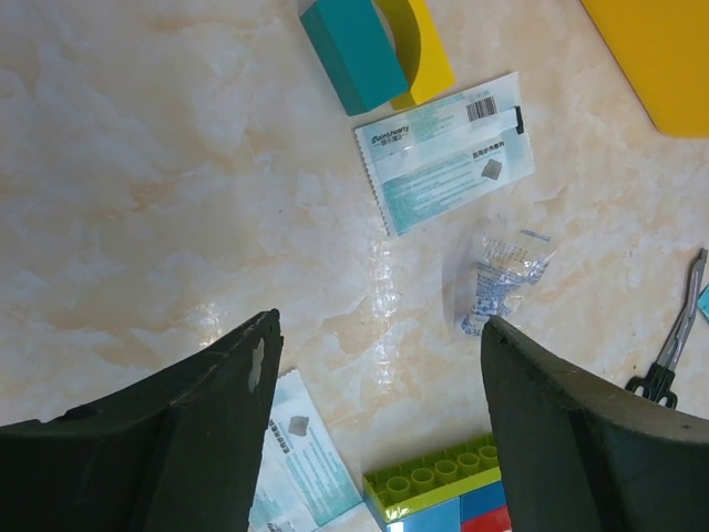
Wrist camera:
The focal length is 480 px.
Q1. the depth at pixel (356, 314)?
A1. Looks like 262 mm.

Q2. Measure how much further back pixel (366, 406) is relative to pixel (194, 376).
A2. About 180 mm.

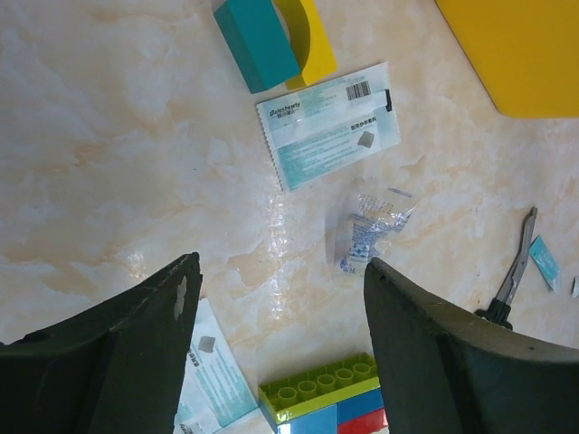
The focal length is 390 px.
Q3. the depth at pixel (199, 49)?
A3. Looks like 224 mm.

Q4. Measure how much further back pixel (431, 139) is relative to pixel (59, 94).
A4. About 117 mm.

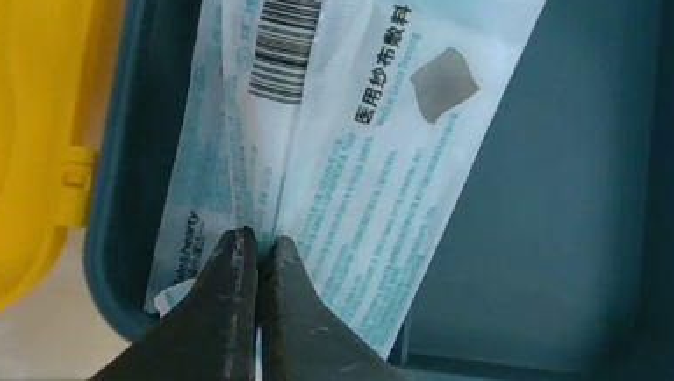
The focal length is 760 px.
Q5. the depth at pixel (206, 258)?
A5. Looks like 185 mm.

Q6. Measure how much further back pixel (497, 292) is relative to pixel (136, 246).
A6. About 29 mm.

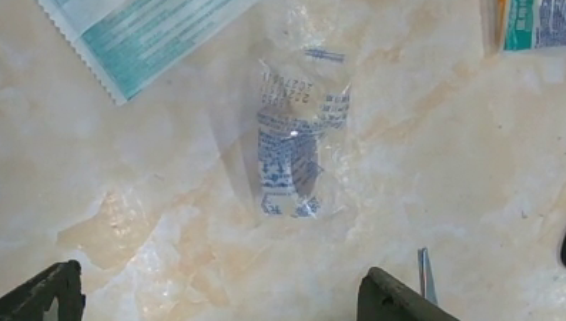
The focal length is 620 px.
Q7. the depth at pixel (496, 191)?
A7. Looks like 311 mm.

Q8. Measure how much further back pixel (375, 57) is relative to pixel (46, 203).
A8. About 38 mm.

